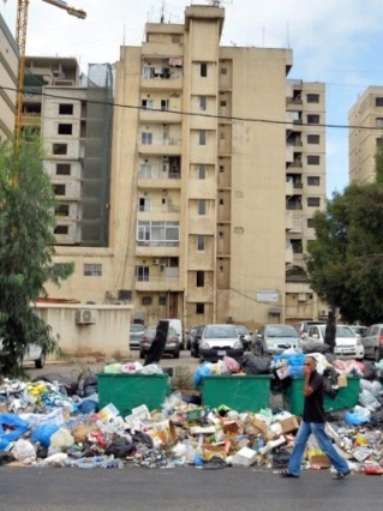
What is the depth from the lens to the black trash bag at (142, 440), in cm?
1238.3
